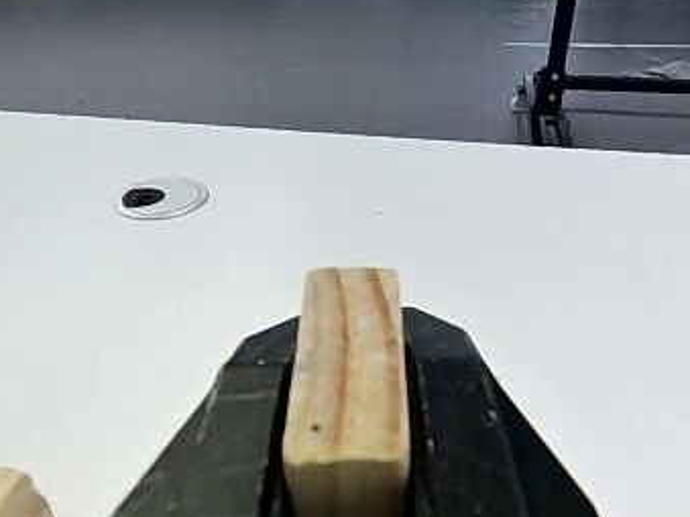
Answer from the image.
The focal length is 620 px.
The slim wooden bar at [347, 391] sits 6.9 centimeters from the camera.
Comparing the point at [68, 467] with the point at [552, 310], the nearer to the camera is the point at [68, 467].
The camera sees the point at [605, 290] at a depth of 28.6 centimeters.
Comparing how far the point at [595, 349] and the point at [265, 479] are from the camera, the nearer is the point at [265, 479].
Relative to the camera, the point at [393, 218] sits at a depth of 34.1 centimeters.
